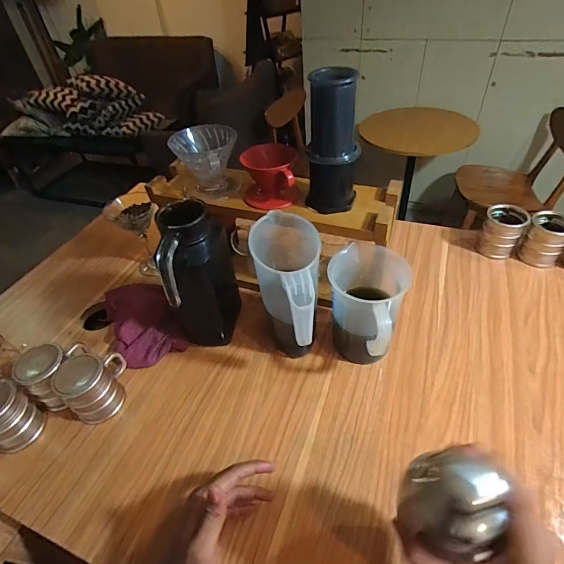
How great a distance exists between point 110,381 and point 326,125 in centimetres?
49.6

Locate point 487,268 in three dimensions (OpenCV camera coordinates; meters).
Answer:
(0.419, -0.027, 0.734)

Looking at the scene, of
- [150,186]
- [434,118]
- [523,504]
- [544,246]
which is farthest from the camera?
[434,118]

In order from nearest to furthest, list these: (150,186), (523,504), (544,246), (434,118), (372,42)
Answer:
1. (523,504)
2. (150,186)
3. (544,246)
4. (434,118)
5. (372,42)

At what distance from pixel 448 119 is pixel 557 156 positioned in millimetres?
630

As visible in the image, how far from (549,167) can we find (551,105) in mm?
364

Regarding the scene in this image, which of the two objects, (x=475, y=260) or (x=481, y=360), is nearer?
(x=481, y=360)

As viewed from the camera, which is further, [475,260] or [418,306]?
[475,260]

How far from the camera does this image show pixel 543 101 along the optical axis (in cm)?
198.6

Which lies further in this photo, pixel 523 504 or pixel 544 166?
pixel 544 166

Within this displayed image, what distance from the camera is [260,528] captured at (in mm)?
447

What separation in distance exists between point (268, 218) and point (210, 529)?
1.331 feet

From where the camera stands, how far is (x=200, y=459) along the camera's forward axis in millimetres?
513

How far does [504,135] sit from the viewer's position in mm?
2157

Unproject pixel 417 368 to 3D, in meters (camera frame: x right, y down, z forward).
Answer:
(0.221, 0.141, 0.588)

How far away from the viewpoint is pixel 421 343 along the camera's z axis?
620mm

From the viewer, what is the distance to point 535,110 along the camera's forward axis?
203.0 centimetres

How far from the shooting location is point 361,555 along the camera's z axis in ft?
1.376

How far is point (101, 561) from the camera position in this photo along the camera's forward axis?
43.4cm

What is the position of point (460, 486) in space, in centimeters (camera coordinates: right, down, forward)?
(13.3, 15.3, 27.0)

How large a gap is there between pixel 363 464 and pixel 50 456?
45.6cm

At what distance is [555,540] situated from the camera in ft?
1.369

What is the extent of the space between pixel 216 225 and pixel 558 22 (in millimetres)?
2207
